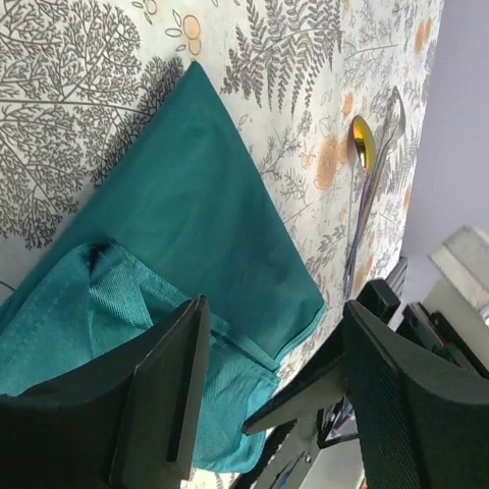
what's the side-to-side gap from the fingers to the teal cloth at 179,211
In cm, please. left by 4.3cm
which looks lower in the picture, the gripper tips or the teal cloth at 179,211 the gripper tips
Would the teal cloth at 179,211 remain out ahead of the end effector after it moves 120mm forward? no
